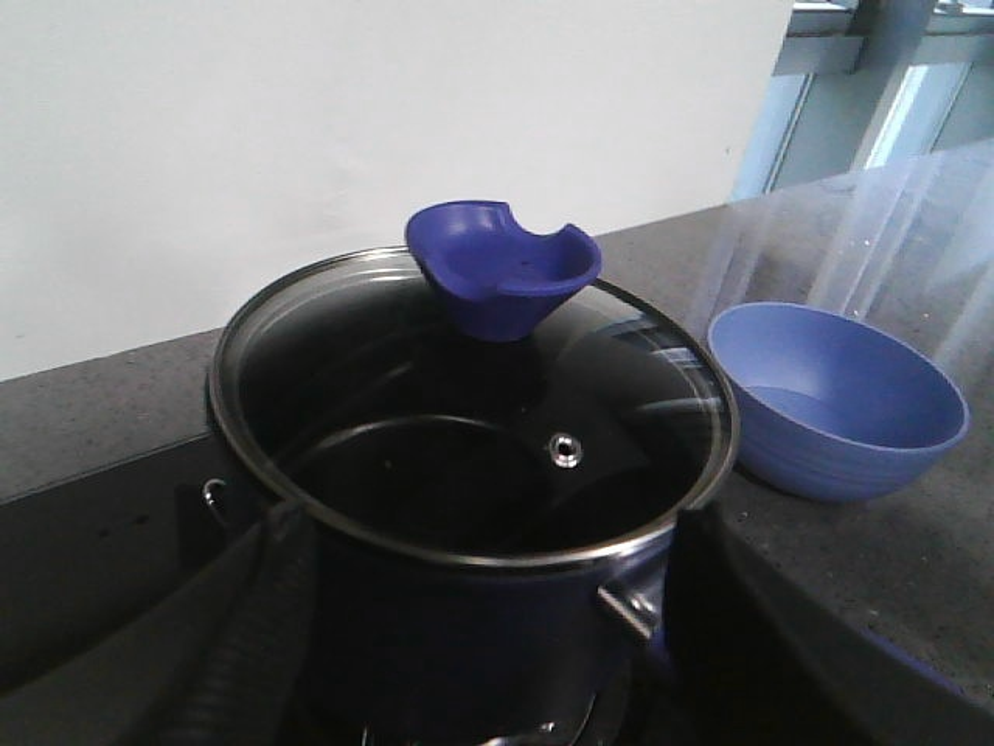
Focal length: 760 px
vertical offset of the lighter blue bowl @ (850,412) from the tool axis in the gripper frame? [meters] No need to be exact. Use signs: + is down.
0.15
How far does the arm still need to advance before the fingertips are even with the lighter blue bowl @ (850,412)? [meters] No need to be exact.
0.35
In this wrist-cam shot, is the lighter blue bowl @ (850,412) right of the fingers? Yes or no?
yes
